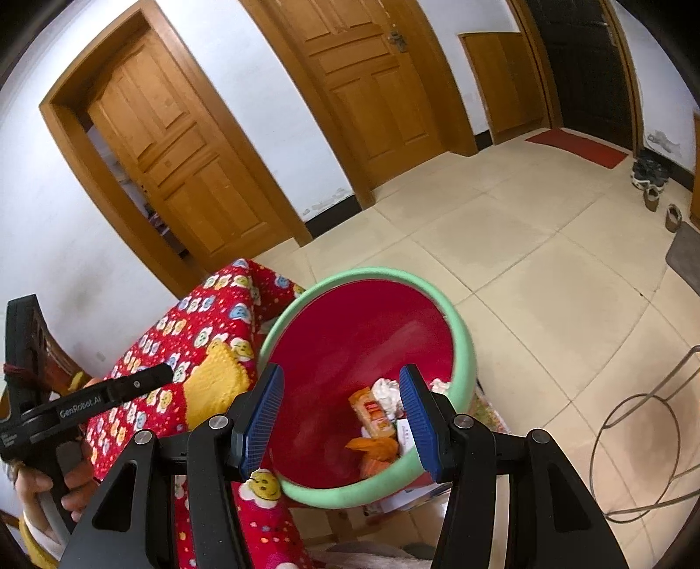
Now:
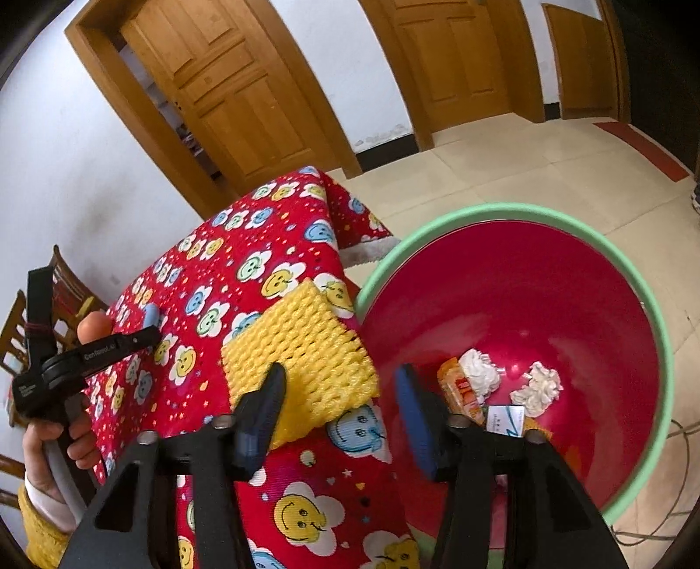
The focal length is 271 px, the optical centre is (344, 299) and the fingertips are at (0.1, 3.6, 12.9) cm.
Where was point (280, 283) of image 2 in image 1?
[214, 346]
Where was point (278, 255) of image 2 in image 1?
[215, 329]
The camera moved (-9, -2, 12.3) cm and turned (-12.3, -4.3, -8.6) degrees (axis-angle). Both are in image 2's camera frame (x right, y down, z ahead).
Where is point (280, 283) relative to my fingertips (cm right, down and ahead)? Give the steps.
In image 1: (214, 346)
Lens distortion: too large to triangulate
Depth ≈ 19.7 cm
Right of the camera = (x - centre x) · depth / focal length = (280 - 344) · 19.7 / 271 = -4.7 cm
Down from the camera = (y - centre y) · depth / focal length = (283 - 299) · 19.7 / 271 = -1.2 cm
Offset = (right, down, depth) - fingertips = (-4.7, -1.2, 19.7) - (0.1, 3.6, 12.9) = (-4.8, -4.8, 6.8) cm
Would the fingertips close on that exact spot? no
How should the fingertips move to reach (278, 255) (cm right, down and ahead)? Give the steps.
In image 1: (215, 329)
Lens distortion: too large to triangulate
Depth ≈ 22.3 cm
Right of the camera ≈ -5.6 cm
Down from the camera ≈ -3.7 cm
Offset = (right, down, depth) - fingertips = (-5.6, -3.7, 22.3) - (0.1, 3.6, 12.9) = (-5.7, -7.3, 9.4) cm
Would the fingertips close on that exact spot? no
